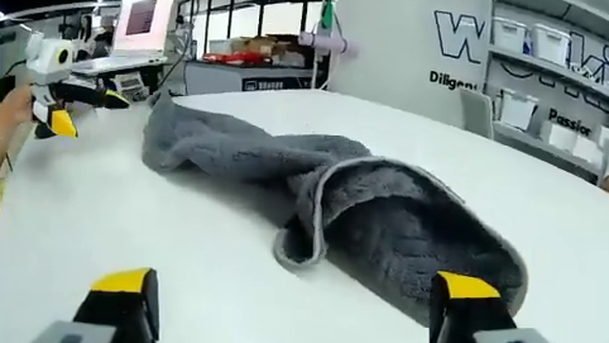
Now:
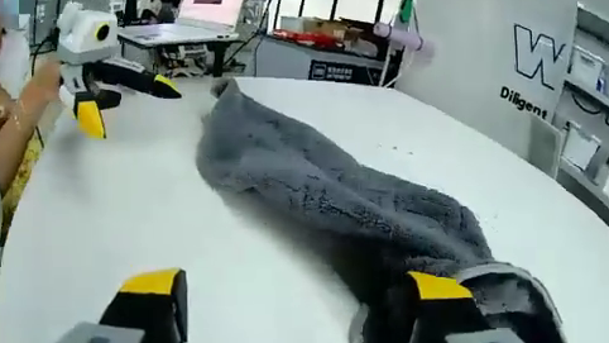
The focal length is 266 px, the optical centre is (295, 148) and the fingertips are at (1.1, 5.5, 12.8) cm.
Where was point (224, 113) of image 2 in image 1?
[159, 117]
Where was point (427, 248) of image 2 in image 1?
[315, 163]
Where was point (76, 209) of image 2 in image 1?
[49, 216]
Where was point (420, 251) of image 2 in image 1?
[311, 167]
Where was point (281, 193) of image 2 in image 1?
[204, 156]
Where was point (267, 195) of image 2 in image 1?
[196, 161]
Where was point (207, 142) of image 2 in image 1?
[148, 140]
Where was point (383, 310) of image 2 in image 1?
[298, 227]
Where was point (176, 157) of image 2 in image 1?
[126, 159]
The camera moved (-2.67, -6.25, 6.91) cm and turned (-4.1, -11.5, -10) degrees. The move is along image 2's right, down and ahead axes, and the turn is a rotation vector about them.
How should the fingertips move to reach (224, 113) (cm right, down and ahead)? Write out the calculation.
Same point in image 1: (159, 117)
Lens distortion: too large to triangulate
Depth by eye ≈ 34.2 cm
Right of the camera ≈ -9.5 cm
Down from the camera ≈ -4.7 cm
From the fingertips = (right, down, depth) − fingertips = (-9.5, -4.7, 34.2) − (1.1, 5.5, 12.8) = (-10.6, -10.2, 21.4) cm
Between the fingers? no
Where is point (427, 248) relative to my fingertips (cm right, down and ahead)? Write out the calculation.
Same point in image 1: (315, 163)
Lens distortion: too large to triangulate
Depth by eye ≈ 16.2 cm
Right of the camera ≈ 9.3 cm
Down from the camera ≈ 7.1 cm
From the fingertips = (right, down, depth) − fingertips = (9.3, 7.1, 16.2) − (1.1, 5.5, 12.8) = (8.2, 1.6, 3.4) cm
Between the fingers? no
